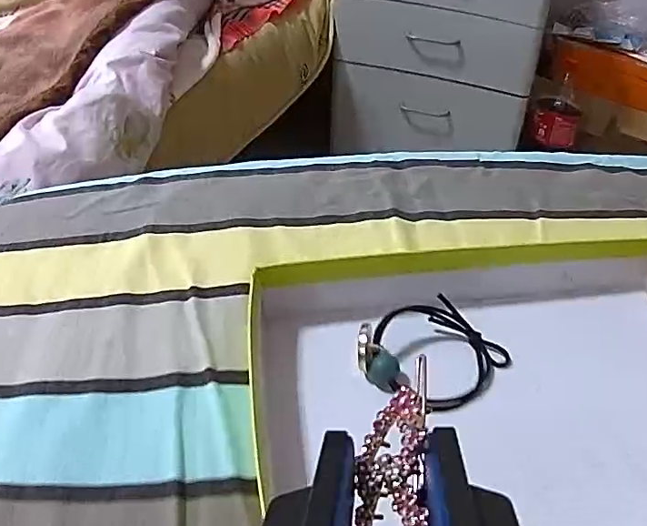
A straight line from the pink beaded hair clip at (389,518) to the striped cloth at (76,430) would be 6.1 inches long.
Of the spot at pixel (121,133) and the spot at pixel (460,298), the camera is closer to the spot at pixel (460,298).
The distance between the camera and the striped cloth at (76,430) comes out to 8.4 inches.
Relative to the camera, the pink beaded hair clip at (389,518) sits at a depth of 4.6 inches.
The range from the camera to the white tray at (302,314) is 10.0 inches.
In camera coordinates, the spot at pixel (104,20) has a depth of 25.7 inches.
Looking through the camera, the spot at pixel (507,57) is about 36.2 inches away.
Looking through the camera, the spot at pixel (146,500) is about 7.6 inches away.
